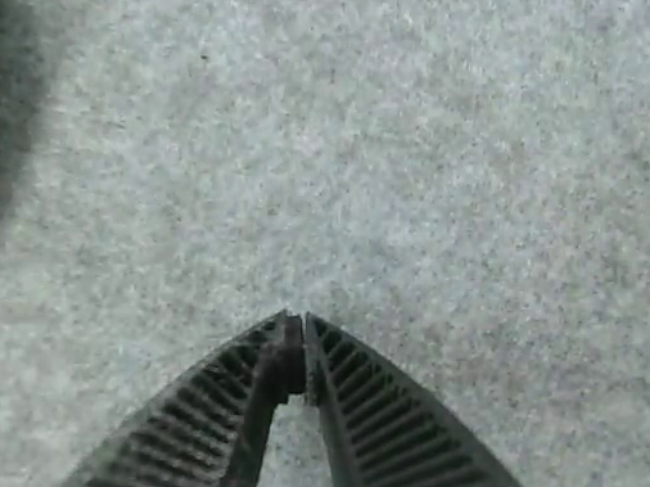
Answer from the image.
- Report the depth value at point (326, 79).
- 5.6 in
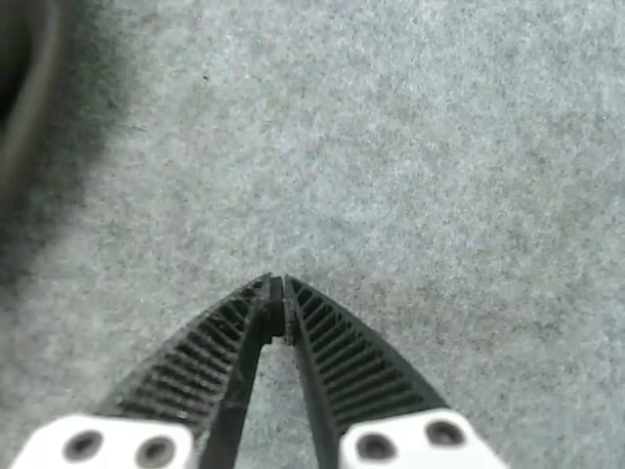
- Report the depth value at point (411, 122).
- 5.7 in
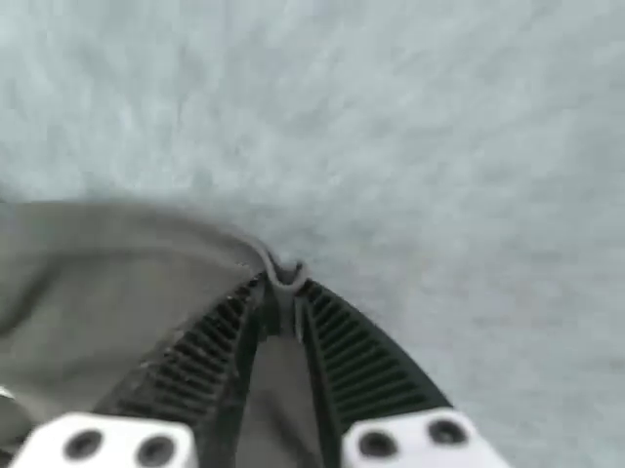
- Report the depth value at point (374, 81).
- 5.9 in
